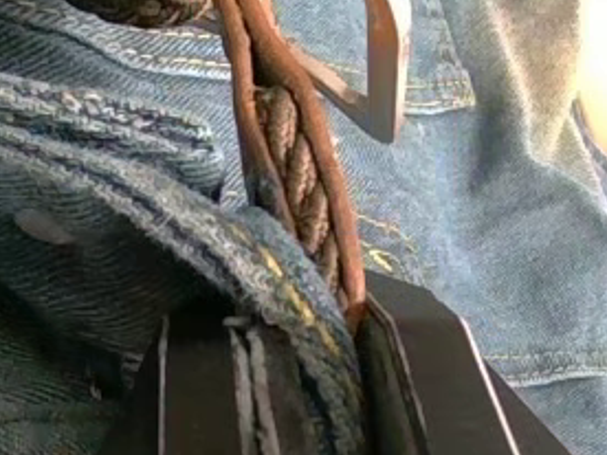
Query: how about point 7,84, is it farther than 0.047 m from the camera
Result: Yes.
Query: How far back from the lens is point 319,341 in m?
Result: 0.07
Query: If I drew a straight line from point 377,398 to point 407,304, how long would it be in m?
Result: 0.01
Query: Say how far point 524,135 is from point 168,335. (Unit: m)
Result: 0.21
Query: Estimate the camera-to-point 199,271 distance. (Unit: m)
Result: 0.08
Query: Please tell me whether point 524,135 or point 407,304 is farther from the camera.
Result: point 524,135
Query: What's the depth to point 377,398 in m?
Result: 0.07
